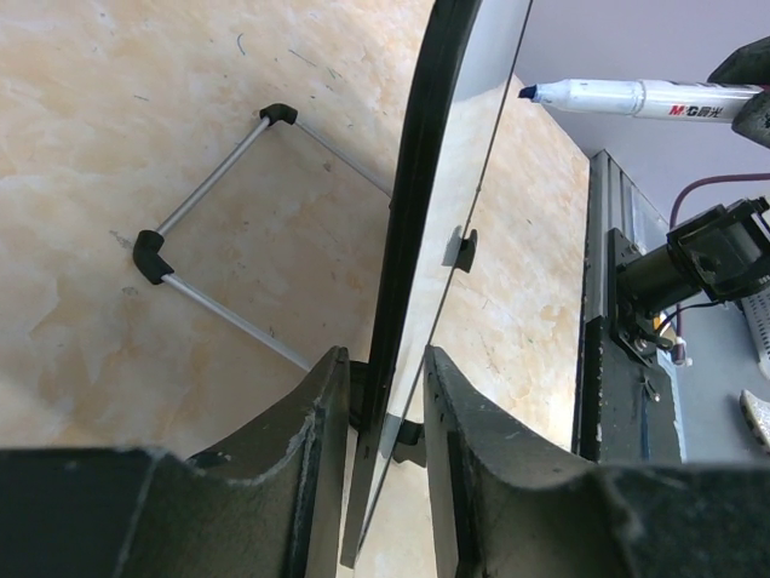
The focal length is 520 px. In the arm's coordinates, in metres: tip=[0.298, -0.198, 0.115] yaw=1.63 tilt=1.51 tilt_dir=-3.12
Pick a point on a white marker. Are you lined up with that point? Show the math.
White marker: pixel (656, 99)
Spot straight below the gripper: (243, 458)
Gap right in the image ~ 0.031 m
Gap up in the image ~ 0.050 m
Image right, in the arm's axes = (cos(yaw), sin(yaw)) = (cos(1.63), sin(1.63)) = (-0.059, 0.998)
Image up, in the arm's axes = (-sin(yaw), cos(yaw)) = (-0.998, -0.059)
Move = gap right * image right + gap up * image up = 0.031 * (-0.059, 0.998) + 0.050 * (-0.998, -0.059) = (-0.052, 0.028) m
Target = tip + move = (0.298, -0.198) + (-0.052, 0.028) = (0.246, -0.170) m
Distance to move = sqrt((-0.052)**2 + 0.028**2) = 0.059 m
Lined up (within 0.02 m)? 0.059 >= 0.02, so no
